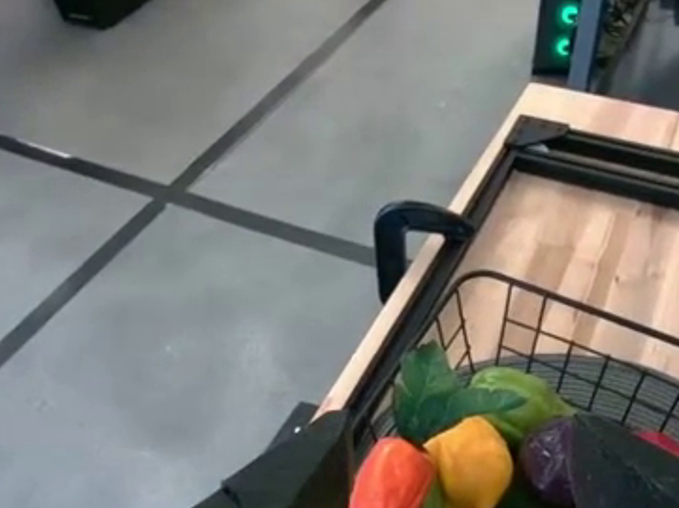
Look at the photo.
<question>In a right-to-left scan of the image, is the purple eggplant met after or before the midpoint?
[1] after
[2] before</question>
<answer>2</answer>
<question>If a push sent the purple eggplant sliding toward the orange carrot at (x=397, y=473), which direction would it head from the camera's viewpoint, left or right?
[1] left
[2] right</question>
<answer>1</answer>
